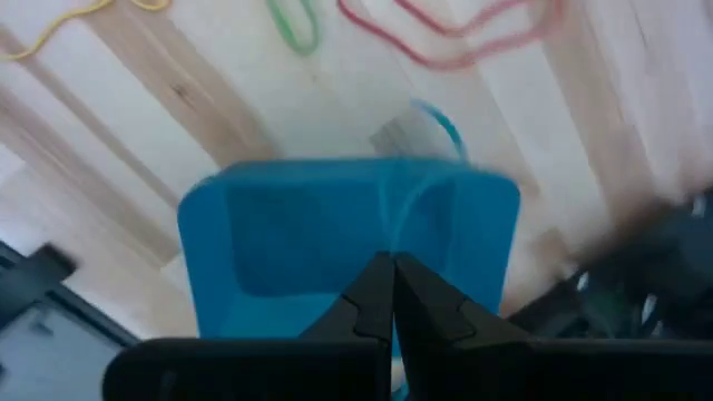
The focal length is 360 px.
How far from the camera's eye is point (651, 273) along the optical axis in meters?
0.276

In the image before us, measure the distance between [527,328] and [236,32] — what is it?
320mm

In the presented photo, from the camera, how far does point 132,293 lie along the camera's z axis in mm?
262

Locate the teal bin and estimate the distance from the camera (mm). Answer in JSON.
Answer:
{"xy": [279, 233], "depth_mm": 260}

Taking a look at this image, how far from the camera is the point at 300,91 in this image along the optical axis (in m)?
0.229

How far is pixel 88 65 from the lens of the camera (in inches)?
8.08

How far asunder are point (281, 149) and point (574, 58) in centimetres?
21.1

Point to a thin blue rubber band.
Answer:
(450, 129)

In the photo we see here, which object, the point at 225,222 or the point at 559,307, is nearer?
the point at 225,222

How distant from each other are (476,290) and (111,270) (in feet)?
0.840

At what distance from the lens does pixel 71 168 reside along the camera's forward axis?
224mm

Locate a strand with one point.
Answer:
(406, 209)

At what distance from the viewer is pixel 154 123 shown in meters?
0.222

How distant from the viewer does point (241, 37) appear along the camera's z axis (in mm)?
212

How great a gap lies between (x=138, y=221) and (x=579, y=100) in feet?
1.056

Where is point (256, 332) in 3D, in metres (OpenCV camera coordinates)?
(-0.067, 0.086, 0.241)

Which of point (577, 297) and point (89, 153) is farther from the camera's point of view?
point (577, 297)

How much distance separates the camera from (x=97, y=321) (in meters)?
0.265

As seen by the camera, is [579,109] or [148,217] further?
[579,109]

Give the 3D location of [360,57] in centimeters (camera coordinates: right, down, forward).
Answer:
(0.2, -9.1, 22.7)
